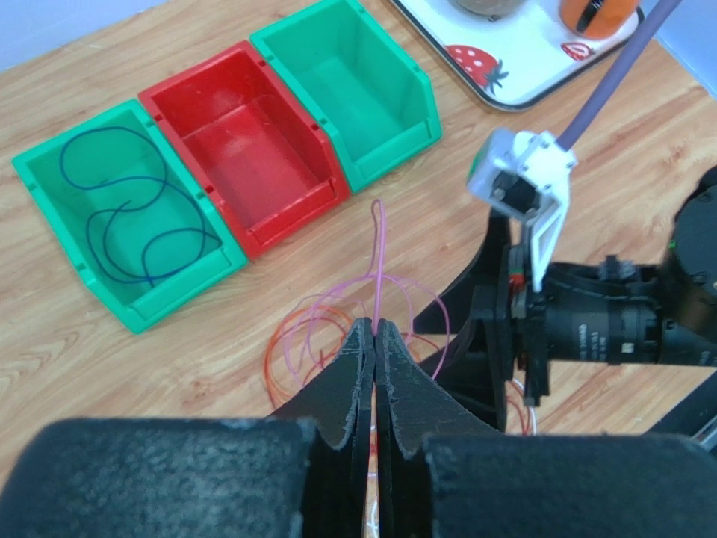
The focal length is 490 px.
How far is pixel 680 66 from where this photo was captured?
597 millimetres

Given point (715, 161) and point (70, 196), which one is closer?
point (70, 196)

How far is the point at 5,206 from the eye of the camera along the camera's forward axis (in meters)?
0.50

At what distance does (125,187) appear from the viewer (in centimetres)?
51.2

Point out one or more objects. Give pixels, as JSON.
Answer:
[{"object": "blue cable", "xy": [135, 214]}, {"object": "green bin", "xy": [117, 269]}, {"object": "pink cable", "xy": [378, 252]}]

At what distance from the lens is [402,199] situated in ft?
1.72

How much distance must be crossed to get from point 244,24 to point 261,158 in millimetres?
188

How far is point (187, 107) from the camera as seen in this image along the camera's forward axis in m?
0.50

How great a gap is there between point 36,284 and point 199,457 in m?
0.54

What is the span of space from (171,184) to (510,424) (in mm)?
417

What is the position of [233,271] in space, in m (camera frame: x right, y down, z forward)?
(-0.117, 0.002, 0.461)

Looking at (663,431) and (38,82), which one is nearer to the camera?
(663,431)

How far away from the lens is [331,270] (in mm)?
494

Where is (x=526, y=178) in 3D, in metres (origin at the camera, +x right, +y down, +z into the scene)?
(0.077, -0.042, 0.220)

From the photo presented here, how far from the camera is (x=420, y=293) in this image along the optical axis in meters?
0.49

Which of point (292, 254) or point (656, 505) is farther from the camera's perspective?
point (292, 254)

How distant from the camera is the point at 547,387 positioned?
0.28 meters

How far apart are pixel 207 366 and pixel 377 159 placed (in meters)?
0.26
